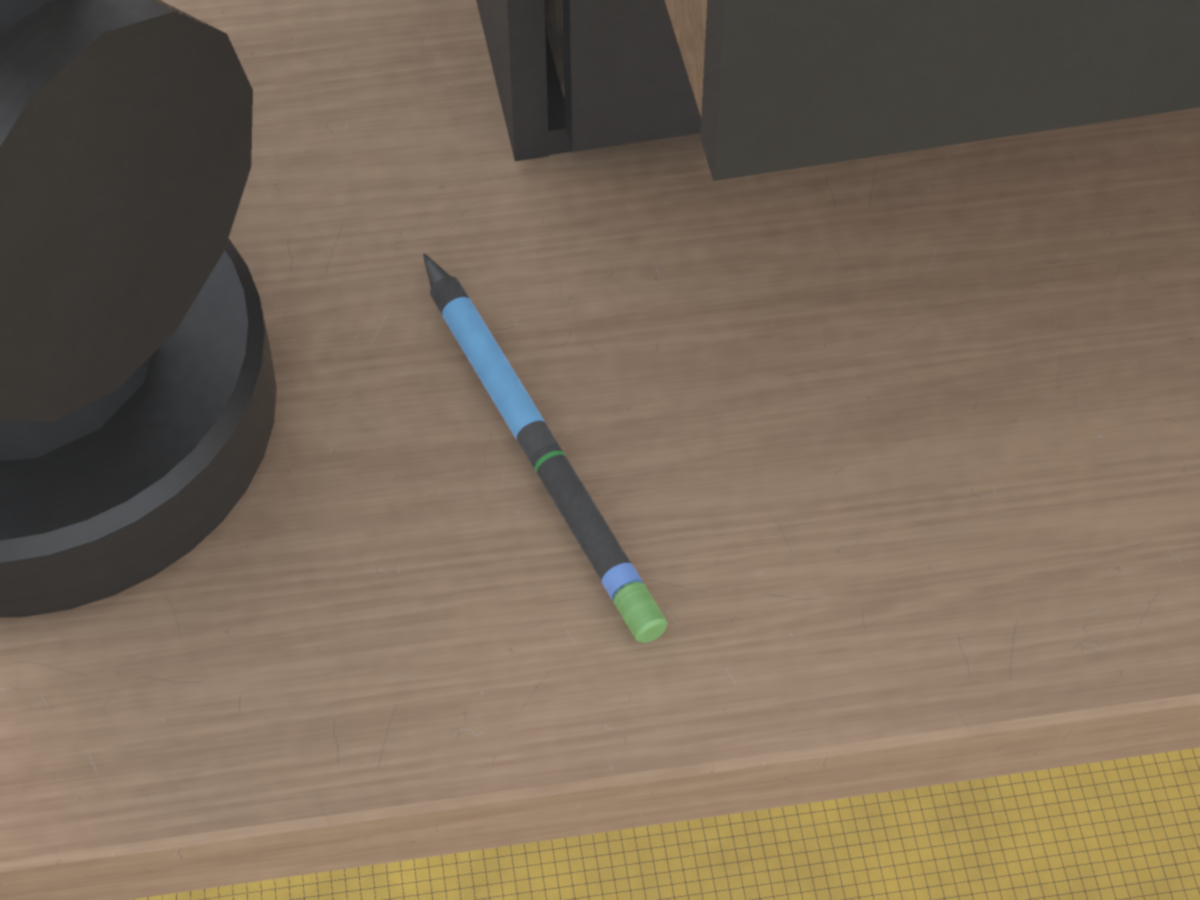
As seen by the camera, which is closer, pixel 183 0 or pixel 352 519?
pixel 352 519

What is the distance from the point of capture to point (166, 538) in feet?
1.906

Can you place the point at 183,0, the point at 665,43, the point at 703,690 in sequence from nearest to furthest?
the point at 703,690
the point at 665,43
the point at 183,0

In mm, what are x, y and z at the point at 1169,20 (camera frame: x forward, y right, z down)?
(431, 112, -84)

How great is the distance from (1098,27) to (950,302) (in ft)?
0.729

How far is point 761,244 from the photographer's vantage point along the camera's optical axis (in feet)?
2.168

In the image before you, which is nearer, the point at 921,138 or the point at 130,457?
the point at 921,138

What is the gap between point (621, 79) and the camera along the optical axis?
64.4cm

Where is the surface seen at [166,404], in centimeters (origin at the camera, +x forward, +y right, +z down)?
(58.3, -11.5, -1.2)

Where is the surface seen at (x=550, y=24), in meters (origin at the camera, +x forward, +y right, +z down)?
(0.684, -0.015, -0.133)

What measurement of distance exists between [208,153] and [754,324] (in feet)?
0.601

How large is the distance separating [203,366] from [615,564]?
4.84 inches

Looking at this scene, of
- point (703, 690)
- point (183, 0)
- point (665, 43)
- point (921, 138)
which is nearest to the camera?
point (921, 138)

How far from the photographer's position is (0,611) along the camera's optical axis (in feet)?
1.898

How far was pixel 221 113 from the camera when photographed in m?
0.526

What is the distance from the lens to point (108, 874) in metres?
0.556

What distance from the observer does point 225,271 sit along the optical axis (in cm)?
61.0

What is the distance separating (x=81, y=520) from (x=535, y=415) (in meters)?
0.129

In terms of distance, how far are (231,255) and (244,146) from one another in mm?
76

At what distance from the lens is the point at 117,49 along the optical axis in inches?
18.87

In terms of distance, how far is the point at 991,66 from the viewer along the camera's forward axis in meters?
0.432

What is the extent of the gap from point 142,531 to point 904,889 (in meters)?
0.874
